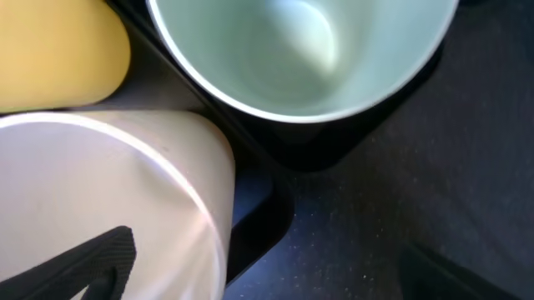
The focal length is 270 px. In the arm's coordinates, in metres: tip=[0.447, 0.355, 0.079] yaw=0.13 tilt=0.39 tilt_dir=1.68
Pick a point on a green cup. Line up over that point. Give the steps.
Green cup: pixel (301, 61)
Spot straight below the gripper: (266, 197)
Offset right in the image ≈ 0.017 m
Offset up in the image ≈ 0.073 m
Image right, in the arm's axes = (cos(yaw), sin(yaw)) = (cos(0.13), sin(0.13)) = (0.992, 0.130)
Image up, in the arm's axes = (-sin(yaw), cos(yaw)) = (-0.130, 0.992)
Move = offset right × image right + offset up × image up = 0.017 × (0.992, 0.130) + 0.073 × (-0.130, 0.992) = (0.007, 0.075) m
Goal = tip + move = (0.447, 0.355) + (0.007, 0.075) = (0.454, 0.430) m
Distance to move = √(0.007² + 0.075²) = 0.075 m
Lined up before the move (within 0.02 m)? 0.075 ≥ 0.02, so no
